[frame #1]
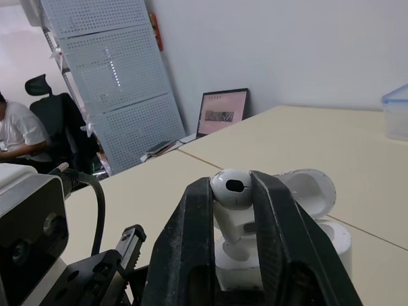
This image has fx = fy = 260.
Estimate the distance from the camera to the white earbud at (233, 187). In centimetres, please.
9.3cm
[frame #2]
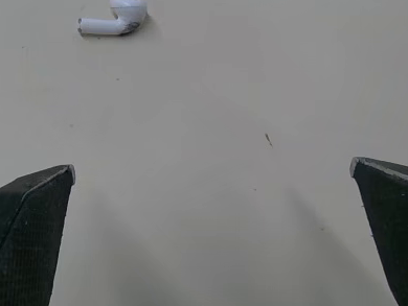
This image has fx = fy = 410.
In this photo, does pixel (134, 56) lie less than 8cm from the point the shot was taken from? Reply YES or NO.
NO
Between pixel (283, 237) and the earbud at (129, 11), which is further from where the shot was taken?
the earbud at (129, 11)
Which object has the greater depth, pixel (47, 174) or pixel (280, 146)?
pixel (280, 146)
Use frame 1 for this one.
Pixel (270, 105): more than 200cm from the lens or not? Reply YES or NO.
NO
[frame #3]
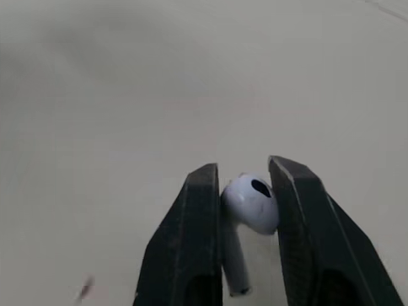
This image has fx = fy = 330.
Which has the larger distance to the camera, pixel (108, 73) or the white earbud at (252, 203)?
pixel (108, 73)
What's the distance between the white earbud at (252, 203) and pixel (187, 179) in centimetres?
1.7cm
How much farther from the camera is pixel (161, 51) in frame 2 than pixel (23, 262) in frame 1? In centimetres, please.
7.2cm
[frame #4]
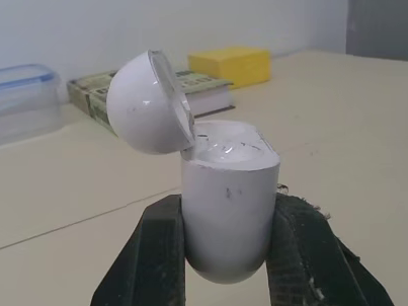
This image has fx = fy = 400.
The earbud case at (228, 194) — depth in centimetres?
7.6cm
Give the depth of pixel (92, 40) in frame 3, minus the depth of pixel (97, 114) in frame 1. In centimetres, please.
-112.4cm
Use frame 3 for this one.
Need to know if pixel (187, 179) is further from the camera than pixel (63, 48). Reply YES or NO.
NO
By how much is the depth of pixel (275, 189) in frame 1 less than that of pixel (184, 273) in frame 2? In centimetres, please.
4.8cm
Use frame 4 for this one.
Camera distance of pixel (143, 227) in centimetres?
7.5cm
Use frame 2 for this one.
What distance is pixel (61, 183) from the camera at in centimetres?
9.2cm
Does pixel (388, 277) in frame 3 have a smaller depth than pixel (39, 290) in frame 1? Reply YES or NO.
YES
